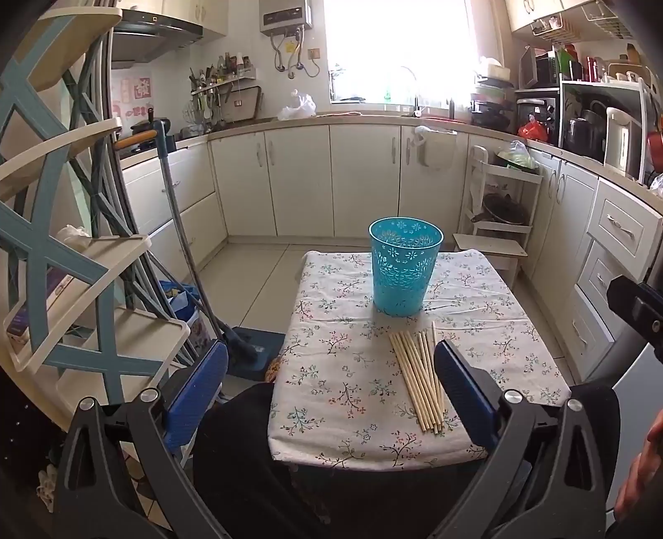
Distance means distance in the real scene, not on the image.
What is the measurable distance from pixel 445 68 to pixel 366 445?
212.3cm

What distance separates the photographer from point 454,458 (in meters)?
0.242

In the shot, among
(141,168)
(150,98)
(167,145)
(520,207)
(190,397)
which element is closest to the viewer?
(190,397)

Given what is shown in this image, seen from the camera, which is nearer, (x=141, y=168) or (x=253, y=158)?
(x=141, y=168)

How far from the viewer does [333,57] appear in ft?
4.538

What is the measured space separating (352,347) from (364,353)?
0.078ft

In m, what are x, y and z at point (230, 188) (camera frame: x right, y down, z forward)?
(-0.639, -0.513, 1.485)

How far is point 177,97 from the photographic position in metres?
1.438

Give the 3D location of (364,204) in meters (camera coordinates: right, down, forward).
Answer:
(0.190, -0.369, 1.421)

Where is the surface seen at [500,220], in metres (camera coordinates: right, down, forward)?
(0.854, -0.246, 1.080)

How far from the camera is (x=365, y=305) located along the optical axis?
52.2 centimetres

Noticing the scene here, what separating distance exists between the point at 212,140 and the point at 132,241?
136.7 centimetres

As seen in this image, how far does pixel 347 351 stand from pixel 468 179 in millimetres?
1244

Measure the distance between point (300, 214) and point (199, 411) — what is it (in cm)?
150.4

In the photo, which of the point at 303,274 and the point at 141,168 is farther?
the point at 141,168

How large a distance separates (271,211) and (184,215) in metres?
0.546

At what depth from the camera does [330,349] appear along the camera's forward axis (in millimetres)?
425

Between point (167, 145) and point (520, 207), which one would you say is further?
point (520, 207)

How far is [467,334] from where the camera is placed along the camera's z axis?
0.433 metres

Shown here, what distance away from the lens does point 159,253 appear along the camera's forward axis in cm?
104.0

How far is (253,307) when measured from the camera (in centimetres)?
118.4

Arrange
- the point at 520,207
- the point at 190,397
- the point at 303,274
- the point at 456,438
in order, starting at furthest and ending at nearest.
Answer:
1. the point at 520,207
2. the point at 303,274
3. the point at 456,438
4. the point at 190,397

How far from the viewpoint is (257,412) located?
12.89 inches
